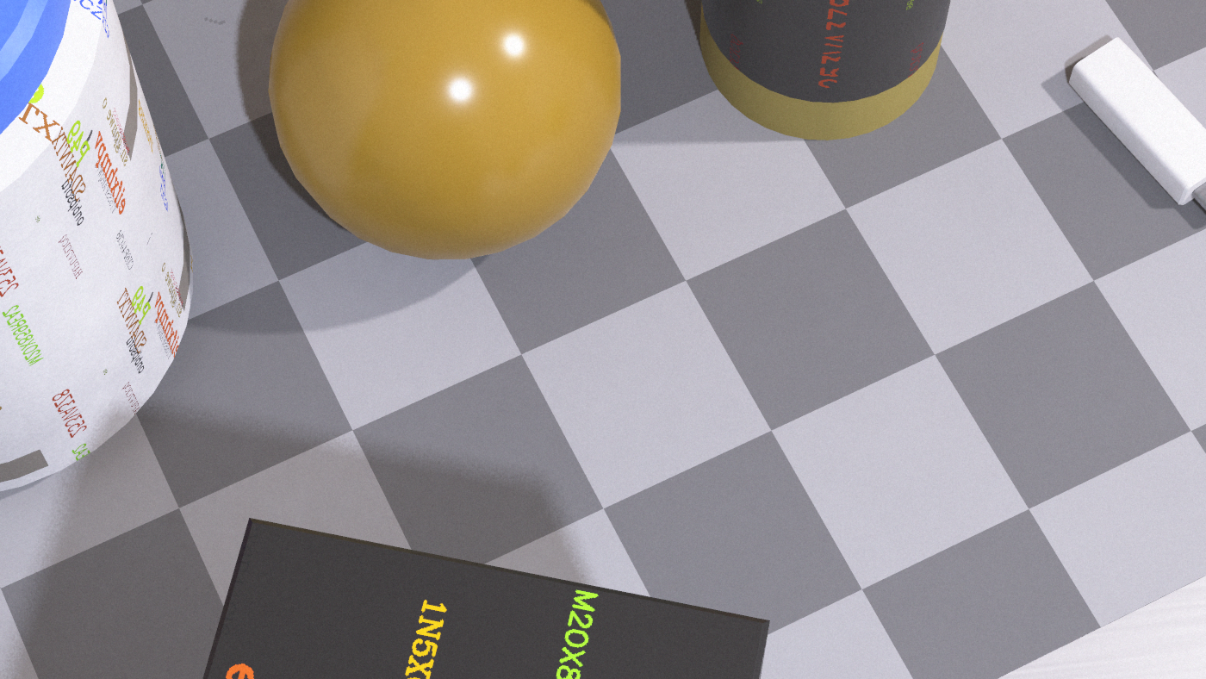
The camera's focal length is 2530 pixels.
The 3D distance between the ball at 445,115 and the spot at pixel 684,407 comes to 3.1 in.
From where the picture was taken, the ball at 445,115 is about 17.6 in away.
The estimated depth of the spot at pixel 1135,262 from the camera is 19.7 in.
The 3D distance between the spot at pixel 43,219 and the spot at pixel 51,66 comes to 1.0 in.
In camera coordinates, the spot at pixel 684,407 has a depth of 19.2 in.
